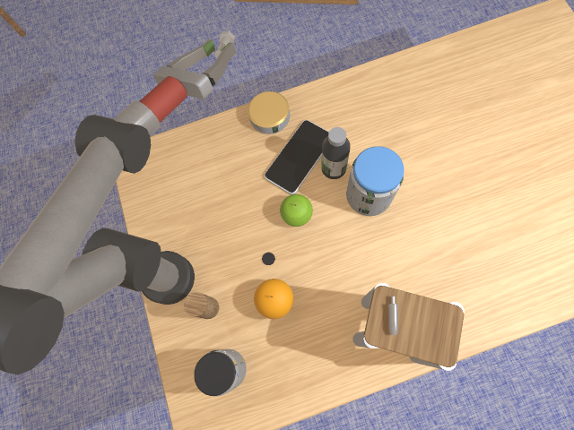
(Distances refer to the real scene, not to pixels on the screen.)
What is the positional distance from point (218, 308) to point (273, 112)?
39.9 centimetres

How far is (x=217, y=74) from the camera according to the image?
0.66 meters

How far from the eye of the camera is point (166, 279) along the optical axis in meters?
0.67

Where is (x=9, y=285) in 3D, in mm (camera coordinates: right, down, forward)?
(-264, 67, 379)

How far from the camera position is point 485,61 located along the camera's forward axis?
848 mm

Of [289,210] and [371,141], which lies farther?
[371,141]

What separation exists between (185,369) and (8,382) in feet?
3.66

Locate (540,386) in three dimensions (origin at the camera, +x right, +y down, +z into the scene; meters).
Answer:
(0.819, 0.555, 1.289)

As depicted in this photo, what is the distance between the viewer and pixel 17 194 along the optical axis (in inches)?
64.01

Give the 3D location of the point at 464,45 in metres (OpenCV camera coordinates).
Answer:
(0.384, -0.368, 0.863)

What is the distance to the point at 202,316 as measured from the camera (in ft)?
2.19

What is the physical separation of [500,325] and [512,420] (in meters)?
0.82

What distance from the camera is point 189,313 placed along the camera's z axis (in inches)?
25.49

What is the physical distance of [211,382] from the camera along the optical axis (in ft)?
1.96

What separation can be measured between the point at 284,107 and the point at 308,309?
400 mm

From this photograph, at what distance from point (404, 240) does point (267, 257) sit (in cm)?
25.9

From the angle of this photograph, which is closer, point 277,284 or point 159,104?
point 159,104

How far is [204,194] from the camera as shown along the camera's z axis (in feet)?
2.62

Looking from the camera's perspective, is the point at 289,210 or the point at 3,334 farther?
the point at 289,210

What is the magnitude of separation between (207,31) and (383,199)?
1.49 meters

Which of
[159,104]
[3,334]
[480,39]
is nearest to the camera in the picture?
[3,334]

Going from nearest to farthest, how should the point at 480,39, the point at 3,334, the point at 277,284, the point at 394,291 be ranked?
the point at 3,334 < the point at 394,291 < the point at 277,284 < the point at 480,39

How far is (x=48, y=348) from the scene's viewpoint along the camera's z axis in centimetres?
39.7
